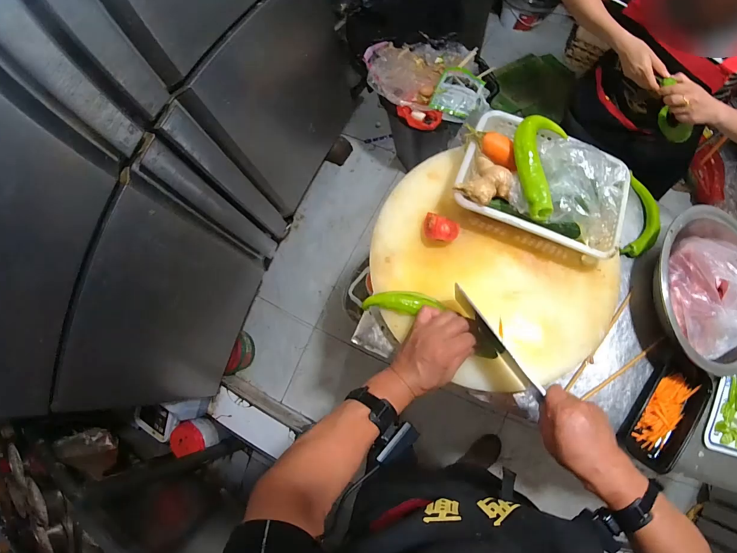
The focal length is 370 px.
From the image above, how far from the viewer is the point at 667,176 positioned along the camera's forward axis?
72.6cm

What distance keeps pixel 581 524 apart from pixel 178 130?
3.088ft

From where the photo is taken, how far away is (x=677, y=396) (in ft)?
1.47

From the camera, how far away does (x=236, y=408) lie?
1.23 metres

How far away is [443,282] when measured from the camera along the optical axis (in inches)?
21.74

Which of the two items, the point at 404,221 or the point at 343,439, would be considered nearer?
the point at 343,439

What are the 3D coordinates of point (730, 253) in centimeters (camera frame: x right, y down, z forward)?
(60.5, -6.0, 39.8)

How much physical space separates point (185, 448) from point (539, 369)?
116.8 centimetres

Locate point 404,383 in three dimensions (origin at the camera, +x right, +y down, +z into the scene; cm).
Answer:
(4.5, 13.9, 46.4)

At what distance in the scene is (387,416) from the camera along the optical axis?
433mm

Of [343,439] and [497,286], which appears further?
[497,286]

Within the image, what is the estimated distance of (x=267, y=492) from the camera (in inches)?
11.81

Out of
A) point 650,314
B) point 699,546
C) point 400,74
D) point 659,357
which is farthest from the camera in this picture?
point 400,74

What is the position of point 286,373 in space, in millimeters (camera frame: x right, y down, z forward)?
(-338, 378, 1418)

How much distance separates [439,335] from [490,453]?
0.94m

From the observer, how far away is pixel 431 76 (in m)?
1.07

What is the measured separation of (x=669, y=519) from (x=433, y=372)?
0.35 m

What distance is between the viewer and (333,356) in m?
1.39

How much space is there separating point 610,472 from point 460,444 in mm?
947

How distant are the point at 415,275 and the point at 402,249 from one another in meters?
0.05

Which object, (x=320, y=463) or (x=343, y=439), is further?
(x=343, y=439)

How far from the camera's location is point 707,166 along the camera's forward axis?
1.19 m

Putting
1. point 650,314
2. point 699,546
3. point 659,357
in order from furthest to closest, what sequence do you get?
1. point 650,314
2. point 659,357
3. point 699,546
